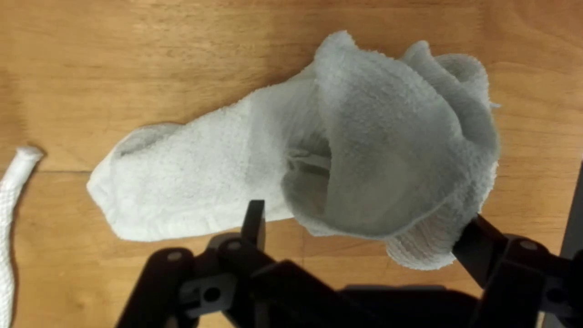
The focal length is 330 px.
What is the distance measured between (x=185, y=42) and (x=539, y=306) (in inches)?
9.38

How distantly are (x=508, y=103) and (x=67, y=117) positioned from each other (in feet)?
1.10

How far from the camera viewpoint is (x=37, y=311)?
0.28 metres

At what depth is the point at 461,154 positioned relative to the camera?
0.12m

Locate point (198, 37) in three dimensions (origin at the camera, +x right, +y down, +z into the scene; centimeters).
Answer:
(-6.6, -9.1, 23.5)

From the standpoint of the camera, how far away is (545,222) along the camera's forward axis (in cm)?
29.3

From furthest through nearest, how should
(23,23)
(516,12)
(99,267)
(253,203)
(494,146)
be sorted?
(99,267) > (516,12) > (23,23) > (253,203) > (494,146)

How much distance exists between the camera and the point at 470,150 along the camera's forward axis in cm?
12.4

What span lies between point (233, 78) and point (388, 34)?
0.386 ft

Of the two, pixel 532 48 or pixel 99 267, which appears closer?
pixel 532 48

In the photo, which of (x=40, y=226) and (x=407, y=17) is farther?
(x=40, y=226)

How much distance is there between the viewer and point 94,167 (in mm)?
254

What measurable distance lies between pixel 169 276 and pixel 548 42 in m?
0.30

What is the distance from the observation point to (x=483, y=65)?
25.4 centimetres

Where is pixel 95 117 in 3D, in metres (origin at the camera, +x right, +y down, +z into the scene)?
(-0.144, -0.036, 0.245)

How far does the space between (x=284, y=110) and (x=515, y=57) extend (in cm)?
18.4

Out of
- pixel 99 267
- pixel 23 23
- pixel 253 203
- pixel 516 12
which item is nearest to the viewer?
pixel 253 203

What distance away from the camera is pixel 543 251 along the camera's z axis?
0.11 metres

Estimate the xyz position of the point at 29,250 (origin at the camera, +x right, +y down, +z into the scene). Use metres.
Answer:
(-0.212, 0.068, 0.269)

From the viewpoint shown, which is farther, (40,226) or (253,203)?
(40,226)

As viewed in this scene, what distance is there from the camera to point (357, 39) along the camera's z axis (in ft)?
0.80

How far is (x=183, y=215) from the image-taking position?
245mm

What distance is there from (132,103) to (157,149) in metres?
0.04
